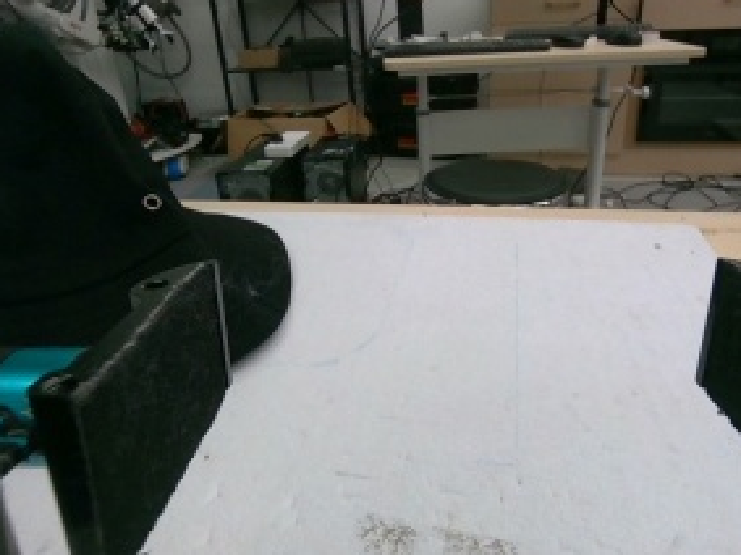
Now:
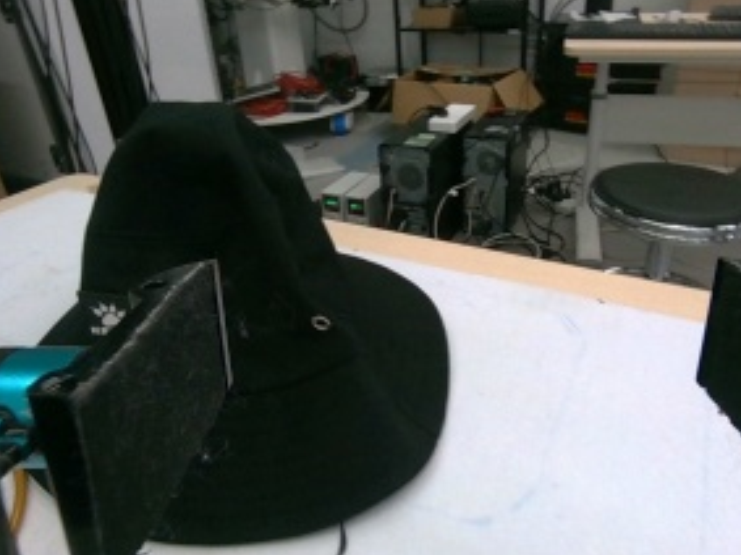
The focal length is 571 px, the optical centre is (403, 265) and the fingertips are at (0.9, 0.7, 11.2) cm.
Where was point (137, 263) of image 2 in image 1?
out of view
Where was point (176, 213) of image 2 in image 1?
out of view
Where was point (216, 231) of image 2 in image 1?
[31, 142]
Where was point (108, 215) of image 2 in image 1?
out of view
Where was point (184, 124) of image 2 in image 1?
out of view
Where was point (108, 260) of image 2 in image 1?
out of view
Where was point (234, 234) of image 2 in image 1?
[51, 142]
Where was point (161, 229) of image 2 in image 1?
out of view
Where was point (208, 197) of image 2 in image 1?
[19, 103]
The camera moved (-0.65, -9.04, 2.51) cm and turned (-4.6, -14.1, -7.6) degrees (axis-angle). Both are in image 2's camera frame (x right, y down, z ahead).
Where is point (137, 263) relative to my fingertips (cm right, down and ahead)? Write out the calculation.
Match in image 1: out of view, so can't triangulate
Depth by eye ≈ 28.5 cm
Right of the camera = (x - centre x) · depth / focal length = (137 - 403) · 28.5 / 571 = -13.3 cm
Down from the camera = (y - centre y) · depth / focal length = (263 - 265) · 28.5 / 571 = -0.1 cm
Offset = (right, down, depth) - fingertips = (-13.3, -0.1, 28.5) - (0.9, 0.7, 11.2) = (-14.2, -0.8, 17.3) cm
Is that point where the fingertips would close? no
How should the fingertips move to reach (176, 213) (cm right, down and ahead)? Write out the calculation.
Match in image 1: out of view, so can't triangulate
Depth by eye ≈ 28.5 cm
Right of the camera = (x - centre x) · depth / focal length = (176 - 403) · 28.5 / 571 = -11.3 cm
Down from the camera = (y - centre y) · depth / focal length = (213 - 265) · 28.5 / 571 = -2.6 cm
Offset = (right, down, depth) - fingertips = (-11.3, -2.6, 28.5) - (0.9, 0.7, 11.2) = (-12.2, -3.3, 17.3) cm
Is that point where the fingertips would close? no
